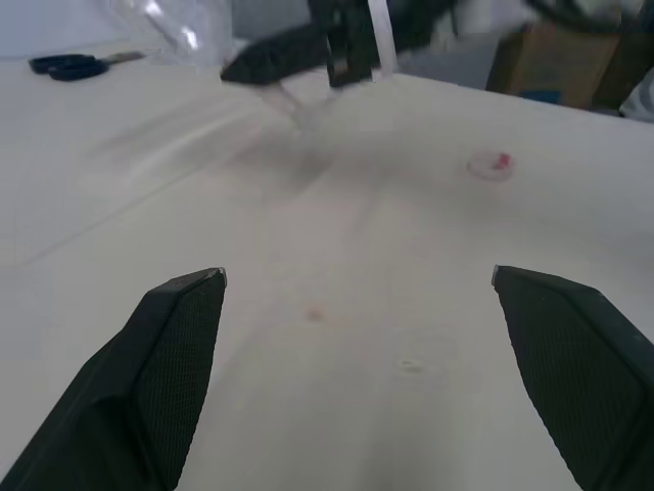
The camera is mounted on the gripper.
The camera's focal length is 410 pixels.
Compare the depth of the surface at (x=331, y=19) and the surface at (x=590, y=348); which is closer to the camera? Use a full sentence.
In the depth comparison of the surface at (x=331, y=19) and the surface at (x=590, y=348), the closer one is the surface at (x=590, y=348).
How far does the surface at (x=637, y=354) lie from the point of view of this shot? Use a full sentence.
The estimated depth of the surface at (x=637, y=354) from the camera is 6.1 cm.
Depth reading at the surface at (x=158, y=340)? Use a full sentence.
The distance from the camera to the surface at (x=158, y=340) comes out to 6.4 cm.
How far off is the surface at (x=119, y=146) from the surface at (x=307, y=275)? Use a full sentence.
The distance from the surface at (x=307, y=275) to the surface at (x=119, y=146) is 23.4 cm.
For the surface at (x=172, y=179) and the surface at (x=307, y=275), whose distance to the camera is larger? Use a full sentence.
In terms of distance to the camera, between the surface at (x=172, y=179) and the surface at (x=307, y=275) the larger belongs to the surface at (x=172, y=179).
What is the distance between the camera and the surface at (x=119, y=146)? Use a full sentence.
The z-distance from the camera to the surface at (x=119, y=146) is 35.8 cm.
